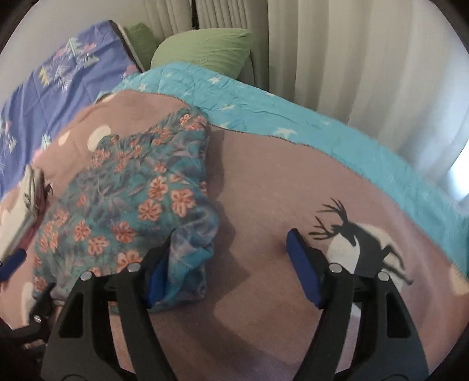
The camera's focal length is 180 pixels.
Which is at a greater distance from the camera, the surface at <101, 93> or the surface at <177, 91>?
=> surface at <101, 93>
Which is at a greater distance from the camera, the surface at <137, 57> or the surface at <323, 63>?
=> surface at <137, 57>
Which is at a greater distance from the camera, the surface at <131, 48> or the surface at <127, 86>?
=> surface at <131, 48>
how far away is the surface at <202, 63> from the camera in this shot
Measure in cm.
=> 43.9
